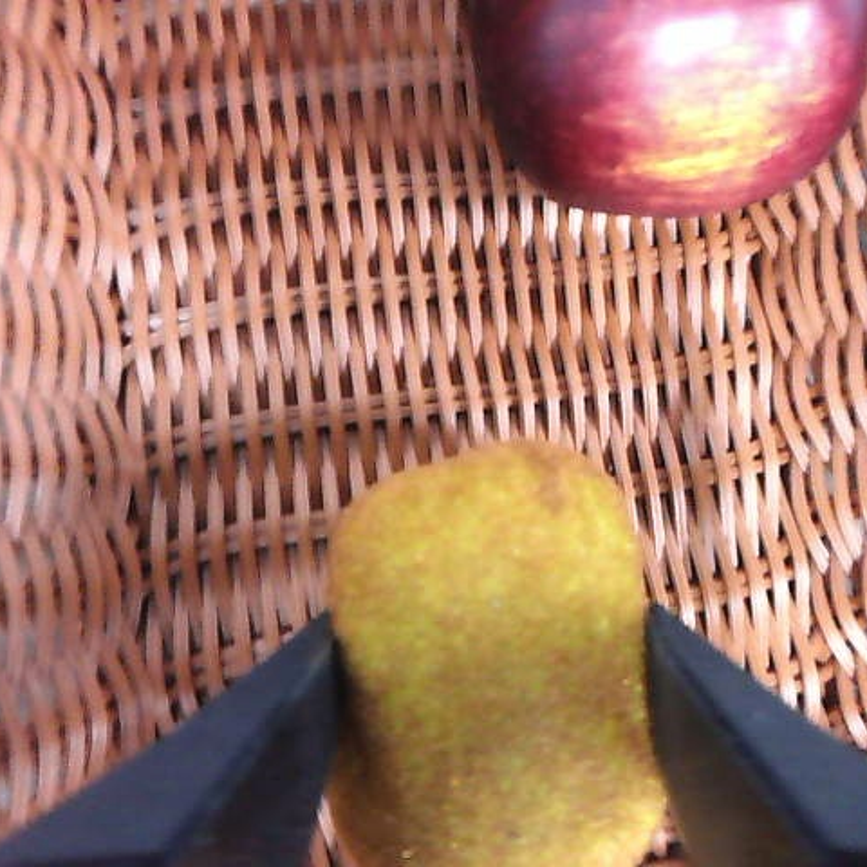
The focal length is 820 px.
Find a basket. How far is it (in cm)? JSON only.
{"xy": [174, 363], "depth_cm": 15.7}
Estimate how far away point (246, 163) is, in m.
0.162
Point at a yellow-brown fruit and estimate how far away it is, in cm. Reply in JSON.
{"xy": [488, 725], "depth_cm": 10.9}
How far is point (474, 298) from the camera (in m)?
0.167
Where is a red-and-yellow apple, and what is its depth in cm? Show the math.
Pixel: (672, 91)
Edges: (486, 109), (857, 109)
Apparent size = 857 - 486 = 371 px
Actual size ≈ 6.1 cm
Distance = focal length * actual size / apparent size = 820 * 6.1 / 371 = 13.5 cm
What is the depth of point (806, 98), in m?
0.126
